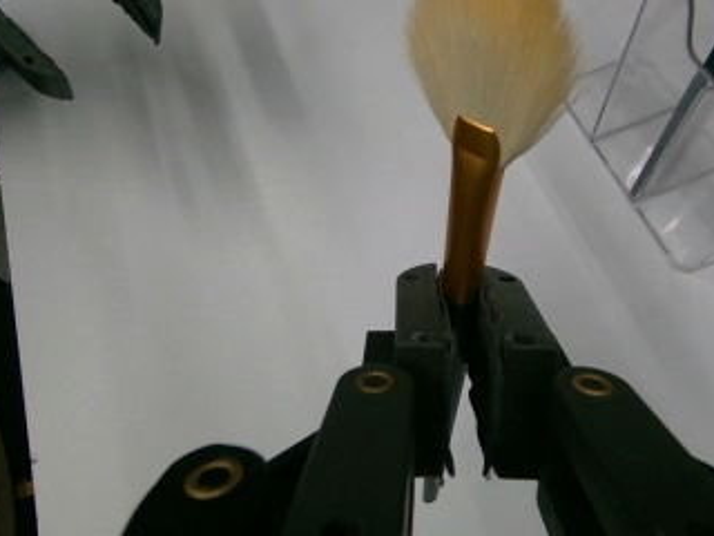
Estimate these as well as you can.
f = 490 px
For someone facing the lens head-on, which arm, right or left, could reach the gold ferrule without crossing their body?
left
If the gold ferrule were pushed to the left in the image, would it end up nearer the photo's centre?
yes
